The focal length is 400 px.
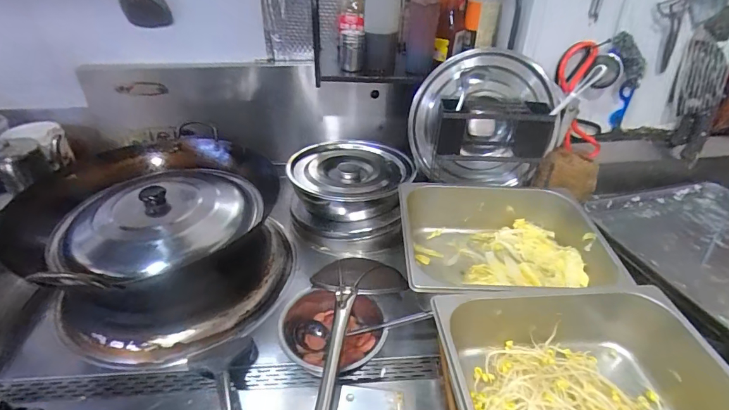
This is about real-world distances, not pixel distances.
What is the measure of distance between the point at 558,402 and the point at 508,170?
19.65 inches

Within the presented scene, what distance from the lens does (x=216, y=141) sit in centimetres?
89.4

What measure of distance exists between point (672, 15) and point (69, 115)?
1339 millimetres

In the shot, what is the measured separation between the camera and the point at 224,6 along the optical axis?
3.330 feet

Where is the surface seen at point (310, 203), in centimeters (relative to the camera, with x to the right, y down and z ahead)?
(-11.4, -0.3, 85.4)

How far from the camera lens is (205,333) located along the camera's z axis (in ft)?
2.139

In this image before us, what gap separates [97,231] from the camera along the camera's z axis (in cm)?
67.8

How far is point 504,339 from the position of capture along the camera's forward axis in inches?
22.14

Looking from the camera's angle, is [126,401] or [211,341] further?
[211,341]

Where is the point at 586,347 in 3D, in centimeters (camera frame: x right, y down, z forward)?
(31.2, 20.0, 56.9)

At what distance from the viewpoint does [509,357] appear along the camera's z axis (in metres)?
0.546

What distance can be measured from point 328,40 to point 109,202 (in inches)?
23.83

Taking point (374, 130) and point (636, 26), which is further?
point (374, 130)

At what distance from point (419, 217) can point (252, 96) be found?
2.072 ft

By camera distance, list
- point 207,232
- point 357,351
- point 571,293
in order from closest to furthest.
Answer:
point 571,293 < point 357,351 < point 207,232

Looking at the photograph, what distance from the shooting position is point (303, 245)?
85.7 centimetres

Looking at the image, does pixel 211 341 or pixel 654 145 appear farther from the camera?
pixel 654 145

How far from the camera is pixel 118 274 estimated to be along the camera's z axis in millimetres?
623

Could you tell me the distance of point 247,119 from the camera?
3.873 ft

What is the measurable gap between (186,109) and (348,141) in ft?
1.764

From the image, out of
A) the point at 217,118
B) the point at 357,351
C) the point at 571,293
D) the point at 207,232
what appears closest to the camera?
the point at 571,293

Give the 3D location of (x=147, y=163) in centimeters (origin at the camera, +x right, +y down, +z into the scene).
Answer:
(-46.1, -8.8, 85.8)

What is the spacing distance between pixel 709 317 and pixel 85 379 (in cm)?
93.4
